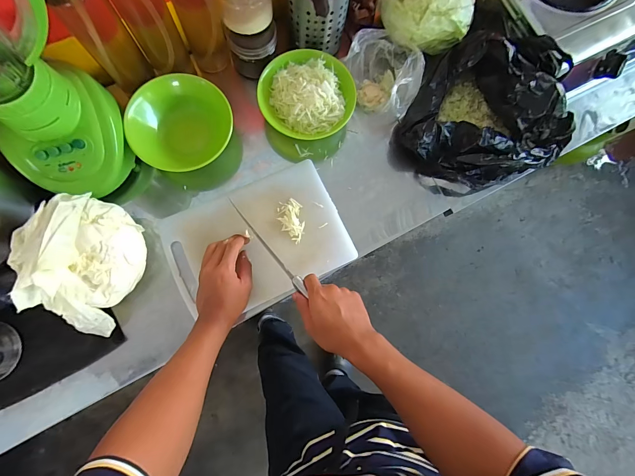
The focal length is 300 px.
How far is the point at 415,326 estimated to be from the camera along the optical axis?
1306 millimetres

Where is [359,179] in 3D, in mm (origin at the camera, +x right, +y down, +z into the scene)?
(80, -111, 572)

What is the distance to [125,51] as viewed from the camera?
1.534 ft

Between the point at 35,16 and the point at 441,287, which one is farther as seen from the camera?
the point at 441,287

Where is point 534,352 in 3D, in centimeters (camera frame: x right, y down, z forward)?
(95.3, 50.5, 132.2)

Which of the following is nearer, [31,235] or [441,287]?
[31,235]

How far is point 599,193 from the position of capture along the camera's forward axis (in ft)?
4.61

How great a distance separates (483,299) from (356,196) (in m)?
1.07

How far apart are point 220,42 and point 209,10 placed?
0.201 ft

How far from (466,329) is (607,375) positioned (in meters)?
0.65

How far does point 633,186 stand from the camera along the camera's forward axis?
141.7cm

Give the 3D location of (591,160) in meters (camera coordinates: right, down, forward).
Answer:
(1.312, -0.370, 1.443)

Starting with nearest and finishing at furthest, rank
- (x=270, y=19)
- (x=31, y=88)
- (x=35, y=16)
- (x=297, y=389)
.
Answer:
(x=35, y=16) < (x=31, y=88) < (x=270, y=19) < (x=297, y=389)

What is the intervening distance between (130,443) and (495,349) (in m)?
1.42

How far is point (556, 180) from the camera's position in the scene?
4.638 feet

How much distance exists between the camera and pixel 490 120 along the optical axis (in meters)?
0.59

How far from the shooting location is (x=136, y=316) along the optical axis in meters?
0.52

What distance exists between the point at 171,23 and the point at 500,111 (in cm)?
58.1

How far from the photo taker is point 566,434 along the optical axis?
1274 millimetres

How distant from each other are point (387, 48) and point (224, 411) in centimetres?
134.5

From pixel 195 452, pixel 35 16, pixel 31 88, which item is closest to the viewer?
pixel 35 16

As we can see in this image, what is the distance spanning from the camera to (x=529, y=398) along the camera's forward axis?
50.82 inches

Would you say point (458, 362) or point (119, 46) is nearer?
point (119, 46)
